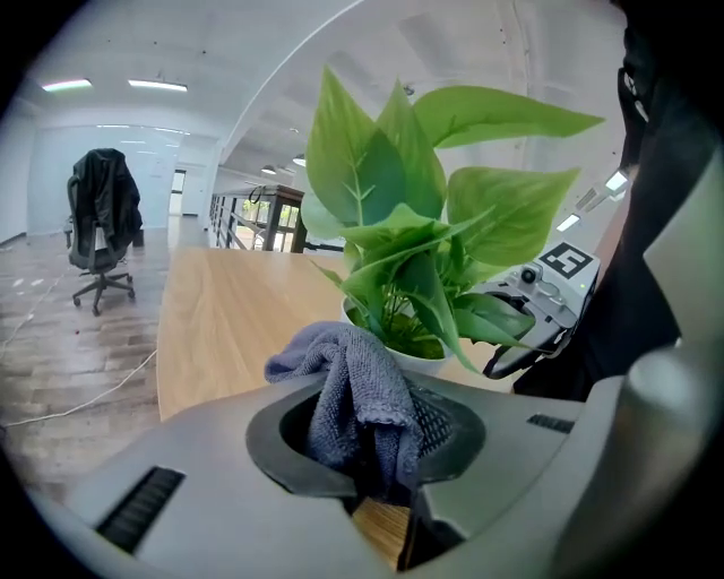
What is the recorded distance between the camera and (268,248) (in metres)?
0.713

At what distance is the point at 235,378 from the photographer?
141mm

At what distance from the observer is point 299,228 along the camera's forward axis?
78.6 cm

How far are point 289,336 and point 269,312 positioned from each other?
66 mm

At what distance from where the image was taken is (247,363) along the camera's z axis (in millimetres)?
163

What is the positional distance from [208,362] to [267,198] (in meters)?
0.797

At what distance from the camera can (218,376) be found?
0.134m

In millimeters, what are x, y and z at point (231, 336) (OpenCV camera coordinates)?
(-168, 61, 187)

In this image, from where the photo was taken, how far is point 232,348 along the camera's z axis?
0.172m

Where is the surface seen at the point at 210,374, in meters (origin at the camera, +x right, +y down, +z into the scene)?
(-0.152, 0.087, 0.130)

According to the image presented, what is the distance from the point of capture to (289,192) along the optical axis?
2.199 ft

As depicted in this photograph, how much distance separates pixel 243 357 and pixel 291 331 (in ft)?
0.267

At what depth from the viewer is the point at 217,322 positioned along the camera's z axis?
7.78 inches

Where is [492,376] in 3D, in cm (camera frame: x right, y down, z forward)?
(11.6, 7.6, 11.9)

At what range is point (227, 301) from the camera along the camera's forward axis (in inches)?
9.83
